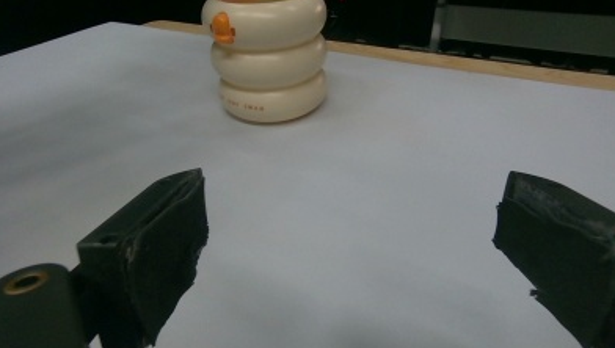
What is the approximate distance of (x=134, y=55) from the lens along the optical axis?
46.3 cm

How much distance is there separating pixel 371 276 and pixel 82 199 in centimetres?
20.2

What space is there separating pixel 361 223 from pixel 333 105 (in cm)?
15.2

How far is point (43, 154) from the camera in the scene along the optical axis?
0.940ft

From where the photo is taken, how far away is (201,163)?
26.5 cm

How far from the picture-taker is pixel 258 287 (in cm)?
17.9

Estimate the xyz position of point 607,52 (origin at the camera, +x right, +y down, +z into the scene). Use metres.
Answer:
(1.190, -0.482, 1.303)

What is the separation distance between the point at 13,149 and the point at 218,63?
19.2 centimetres

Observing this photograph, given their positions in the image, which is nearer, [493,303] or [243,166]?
[493,303]

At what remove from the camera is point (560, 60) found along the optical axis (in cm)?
139.8

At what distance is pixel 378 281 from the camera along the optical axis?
0.177m

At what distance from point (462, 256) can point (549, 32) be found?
161.6 centimetres

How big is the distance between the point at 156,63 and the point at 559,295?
471 millimetres

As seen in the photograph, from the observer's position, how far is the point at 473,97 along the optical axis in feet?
1.068

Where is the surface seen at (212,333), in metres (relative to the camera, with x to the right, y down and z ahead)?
(-0.044, 0.075, 0.161)

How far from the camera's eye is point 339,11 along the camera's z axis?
5.876ft

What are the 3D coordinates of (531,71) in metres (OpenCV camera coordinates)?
(0.278, -0.128, 0.411)

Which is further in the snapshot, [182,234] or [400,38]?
[400,38]

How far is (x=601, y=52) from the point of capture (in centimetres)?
131.2

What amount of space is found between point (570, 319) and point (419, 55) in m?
0.454

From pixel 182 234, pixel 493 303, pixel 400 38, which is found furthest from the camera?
pixel 400 38

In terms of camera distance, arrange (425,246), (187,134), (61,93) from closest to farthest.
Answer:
(425,246), (187,134), (61,93)

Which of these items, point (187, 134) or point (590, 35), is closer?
point (187, 134)
